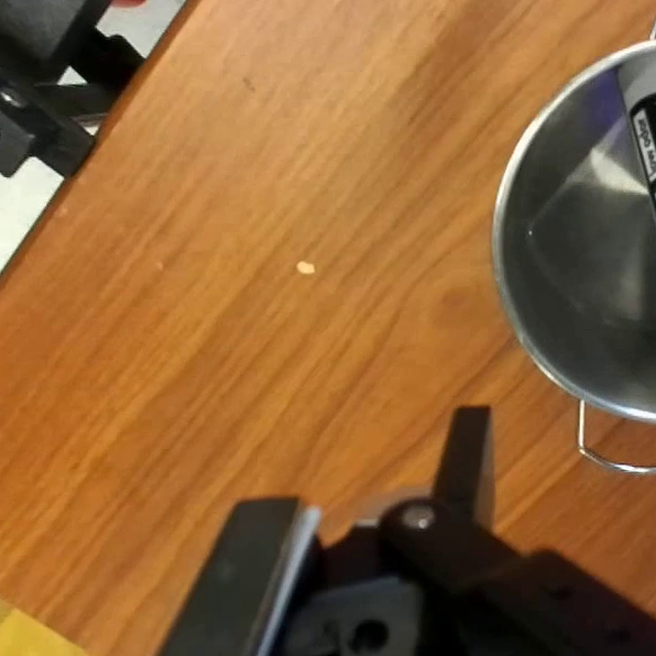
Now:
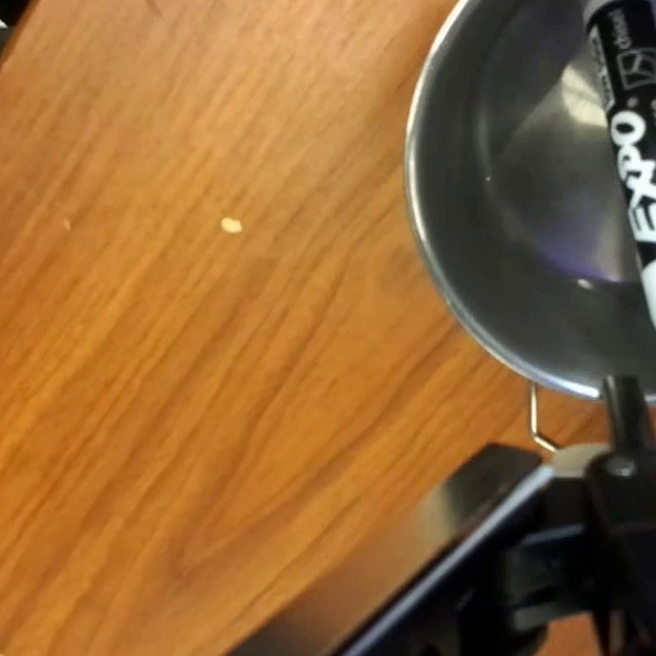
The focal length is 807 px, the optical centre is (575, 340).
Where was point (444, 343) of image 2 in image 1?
[485, 371]
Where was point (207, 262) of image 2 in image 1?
[282, 299]
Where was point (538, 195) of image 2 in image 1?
[572, 246]
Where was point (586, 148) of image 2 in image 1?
[613, 209]
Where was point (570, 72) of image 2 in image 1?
[601, 146]
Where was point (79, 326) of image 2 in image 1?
[165, 352]
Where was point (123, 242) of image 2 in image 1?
[209, 281]
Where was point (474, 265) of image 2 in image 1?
[532, 313]
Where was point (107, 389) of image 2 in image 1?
[186, 406]
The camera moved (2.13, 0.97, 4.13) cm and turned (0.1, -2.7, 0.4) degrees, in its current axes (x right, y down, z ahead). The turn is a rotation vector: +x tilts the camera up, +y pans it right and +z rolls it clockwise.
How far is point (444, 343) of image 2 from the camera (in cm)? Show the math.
Match in image 1: (485, 371)
Lens distortion: small
Corrected for the turn = (485, 371) rotated by (-0.1, 2.7, -0.4) degrees = (524, 373)
Disparity in x = 524 - 444 = 80 px
Pixels from centre = 524 - 575 = -51 px
Depth = (focal length * move right - pixels from centre * move ahead) / disparity = (807 * 2.13 - (-51) * 4.13) / 80 = (1718.91 - (-210.63)) / 80 = 1929.54 / 80 = 24.1 cm
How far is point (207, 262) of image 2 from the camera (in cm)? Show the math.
Match in image 1: (282, 299)
Lens distortion: small
Corrected for the turn = (282, 299) rotated by (-0.1, 2.7, -0.4) degrees = (324, 303)
Disparity in x = 324 - 207 = 117 px
Pixels from centre = 324 - 575 = -251 px
Depth = (focal length * move right - pixels from centre * move ahead) / disparity = (807 * 2.13 - (-251) * 4.13) / 117 = (1718.91 - (-1036.63)) / 117 = 2755.54 / 117 = 23.6 cm
